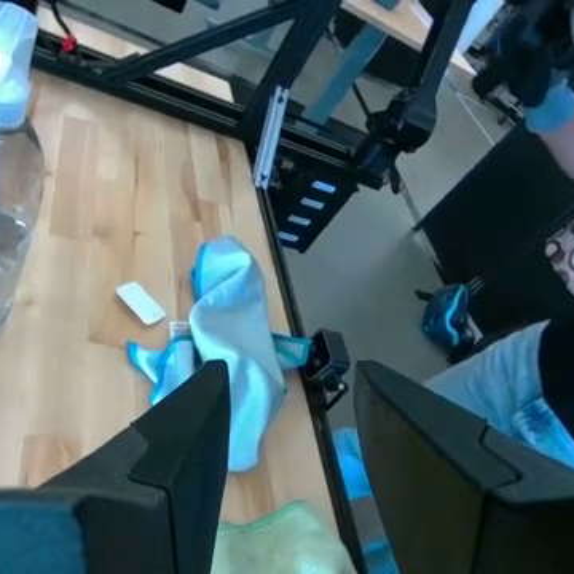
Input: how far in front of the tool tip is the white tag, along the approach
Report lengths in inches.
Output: 15.5
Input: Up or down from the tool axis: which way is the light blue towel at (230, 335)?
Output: down
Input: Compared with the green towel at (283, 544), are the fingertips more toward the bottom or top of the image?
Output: top
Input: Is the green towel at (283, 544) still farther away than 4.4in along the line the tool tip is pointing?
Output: yes
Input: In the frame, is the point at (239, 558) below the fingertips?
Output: yes
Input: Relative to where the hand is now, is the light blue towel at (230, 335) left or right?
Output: left
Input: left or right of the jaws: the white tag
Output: left
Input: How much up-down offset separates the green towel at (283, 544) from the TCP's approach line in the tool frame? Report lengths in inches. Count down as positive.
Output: 11.0
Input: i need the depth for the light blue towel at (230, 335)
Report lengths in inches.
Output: 19.6
